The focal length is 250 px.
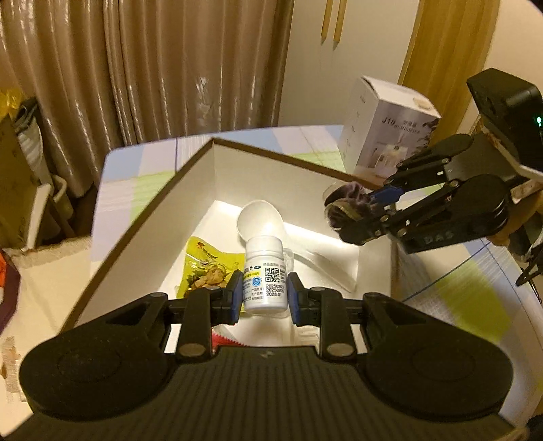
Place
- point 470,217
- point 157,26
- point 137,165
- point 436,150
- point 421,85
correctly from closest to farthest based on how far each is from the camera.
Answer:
point 470,217, point 436,150, point 137,165, point 421,85, point 157,26

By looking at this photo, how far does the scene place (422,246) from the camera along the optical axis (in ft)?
0.49

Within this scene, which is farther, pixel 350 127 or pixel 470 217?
pixel 350 127

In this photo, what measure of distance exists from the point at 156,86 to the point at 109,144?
404mm

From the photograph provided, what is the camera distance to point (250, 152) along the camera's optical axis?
12.54 inches

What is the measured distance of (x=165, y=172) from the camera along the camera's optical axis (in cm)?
43.5

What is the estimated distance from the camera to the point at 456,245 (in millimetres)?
397

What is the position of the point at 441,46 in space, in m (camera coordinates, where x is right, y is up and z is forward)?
(0.532, 0.537, 0.509)

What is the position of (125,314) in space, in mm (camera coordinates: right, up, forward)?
(-51, -34, 74)

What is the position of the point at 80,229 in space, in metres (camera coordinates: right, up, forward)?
(-1.094, -0.059, 1.163)

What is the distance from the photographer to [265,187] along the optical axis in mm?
353

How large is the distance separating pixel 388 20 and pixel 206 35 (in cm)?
91.0

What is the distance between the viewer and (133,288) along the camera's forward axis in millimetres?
229

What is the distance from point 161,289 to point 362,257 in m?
0.27

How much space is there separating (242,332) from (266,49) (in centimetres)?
139.3

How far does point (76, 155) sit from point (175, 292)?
4.566ft

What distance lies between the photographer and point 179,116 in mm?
1317

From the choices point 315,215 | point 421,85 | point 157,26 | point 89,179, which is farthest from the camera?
point 89,179

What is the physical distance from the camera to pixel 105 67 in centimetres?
86.7

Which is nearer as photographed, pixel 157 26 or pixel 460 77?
pixel 460 77

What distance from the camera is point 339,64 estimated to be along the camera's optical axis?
32.61 inches

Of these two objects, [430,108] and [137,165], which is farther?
[137,165]

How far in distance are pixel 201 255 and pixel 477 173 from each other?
0.980 feet
